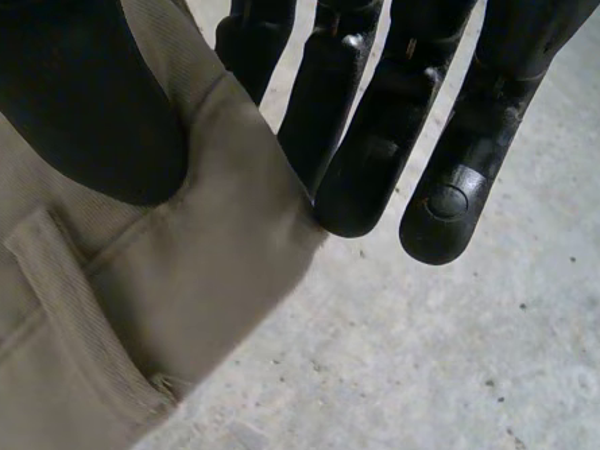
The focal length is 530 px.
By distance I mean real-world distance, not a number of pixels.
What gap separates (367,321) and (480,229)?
242 mm

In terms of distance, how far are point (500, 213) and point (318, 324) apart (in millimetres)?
347

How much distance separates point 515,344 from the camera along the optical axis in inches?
27.94

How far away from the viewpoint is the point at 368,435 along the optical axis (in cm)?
59.4

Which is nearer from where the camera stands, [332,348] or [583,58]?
[332,348]

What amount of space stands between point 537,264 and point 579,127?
0.305 m

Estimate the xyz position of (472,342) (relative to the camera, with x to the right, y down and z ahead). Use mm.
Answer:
(222, 153, 690)

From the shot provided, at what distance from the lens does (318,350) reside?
2.042 feet

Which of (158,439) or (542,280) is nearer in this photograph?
(158,439)

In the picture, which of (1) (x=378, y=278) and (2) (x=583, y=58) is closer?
(1) (x=378, y=278)

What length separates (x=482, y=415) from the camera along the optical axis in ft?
2.134

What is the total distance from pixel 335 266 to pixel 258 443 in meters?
0.237

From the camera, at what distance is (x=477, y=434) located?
63.8cm

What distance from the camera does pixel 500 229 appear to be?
789 mm

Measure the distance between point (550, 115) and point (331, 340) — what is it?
583 millimetres

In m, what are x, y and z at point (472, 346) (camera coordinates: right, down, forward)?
(0.222, 0.157, 0.688)

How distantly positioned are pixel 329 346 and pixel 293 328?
0.160 feet

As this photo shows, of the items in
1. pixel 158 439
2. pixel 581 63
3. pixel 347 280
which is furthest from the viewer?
pixel 581 63

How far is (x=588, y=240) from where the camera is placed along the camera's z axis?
83.4 cm

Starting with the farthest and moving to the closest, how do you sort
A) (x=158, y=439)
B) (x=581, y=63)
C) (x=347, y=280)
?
(x=581, y=63), (x=347, y=280), (x=158, y=439)

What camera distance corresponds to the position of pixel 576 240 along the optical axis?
32.51 inches

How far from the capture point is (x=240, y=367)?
1.929ft

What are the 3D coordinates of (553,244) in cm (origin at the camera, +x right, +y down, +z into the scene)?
(37.7, 3.0, 80.7)
